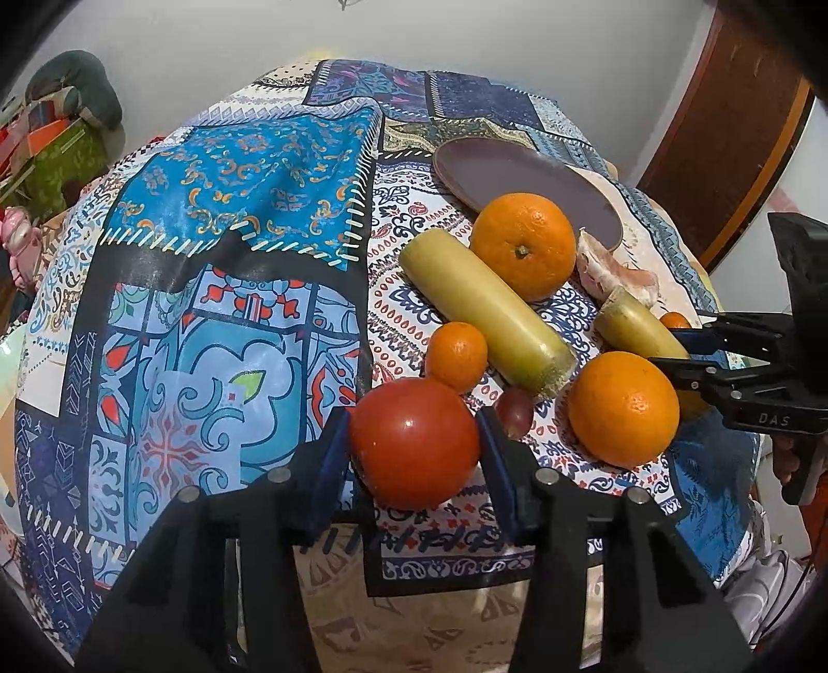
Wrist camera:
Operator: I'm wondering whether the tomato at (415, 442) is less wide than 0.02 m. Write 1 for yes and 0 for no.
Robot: 0
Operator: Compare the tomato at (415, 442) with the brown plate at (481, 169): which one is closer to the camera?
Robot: the tomato
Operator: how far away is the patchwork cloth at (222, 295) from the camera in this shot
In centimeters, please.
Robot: 13.9 cm
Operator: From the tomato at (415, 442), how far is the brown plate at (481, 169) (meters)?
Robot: 0.281 m
